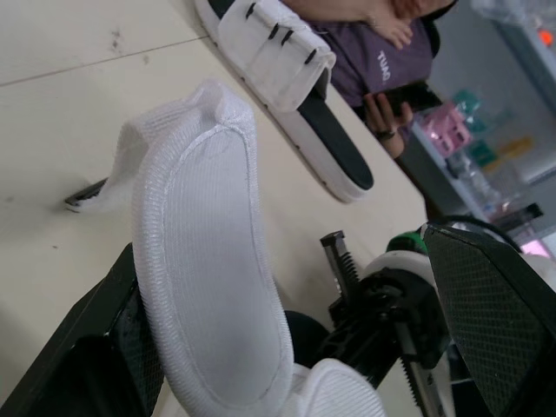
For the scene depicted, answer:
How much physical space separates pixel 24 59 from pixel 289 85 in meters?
0.210

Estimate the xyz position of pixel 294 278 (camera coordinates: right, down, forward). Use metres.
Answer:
(0.011, 0.048, 0.238)

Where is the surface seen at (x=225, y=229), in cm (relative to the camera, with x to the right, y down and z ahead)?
(-1.4, 0.5, 8.7)

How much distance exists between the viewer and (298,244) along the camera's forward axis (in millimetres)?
264

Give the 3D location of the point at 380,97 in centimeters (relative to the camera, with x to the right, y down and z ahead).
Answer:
(22.6, -25.1, 76.7)

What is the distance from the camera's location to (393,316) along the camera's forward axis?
0.600ft

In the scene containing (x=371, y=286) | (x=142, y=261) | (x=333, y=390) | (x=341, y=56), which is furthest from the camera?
(x=341, y=56)

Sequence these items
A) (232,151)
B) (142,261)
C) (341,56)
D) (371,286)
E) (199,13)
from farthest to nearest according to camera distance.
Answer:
(341,56)
(199,13)
(371,286)
(232,151)
(142,261)

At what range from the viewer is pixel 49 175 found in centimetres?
15.1

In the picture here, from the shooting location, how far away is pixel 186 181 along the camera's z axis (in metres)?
0.073

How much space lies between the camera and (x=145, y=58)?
24.4cm

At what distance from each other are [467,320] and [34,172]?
170mm

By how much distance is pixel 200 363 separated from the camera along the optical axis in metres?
0.067

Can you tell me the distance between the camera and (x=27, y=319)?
0.119 meters

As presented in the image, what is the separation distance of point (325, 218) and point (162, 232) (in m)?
0.264

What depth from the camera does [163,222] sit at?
2.59 inches

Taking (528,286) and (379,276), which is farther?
(379,276)

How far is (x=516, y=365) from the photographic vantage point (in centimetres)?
6.3

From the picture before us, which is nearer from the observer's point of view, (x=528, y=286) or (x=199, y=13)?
(x=528, y=286)

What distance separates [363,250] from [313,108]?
0.158 meters

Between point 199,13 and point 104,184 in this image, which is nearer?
point 104,184

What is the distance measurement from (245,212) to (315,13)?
88.5 cm
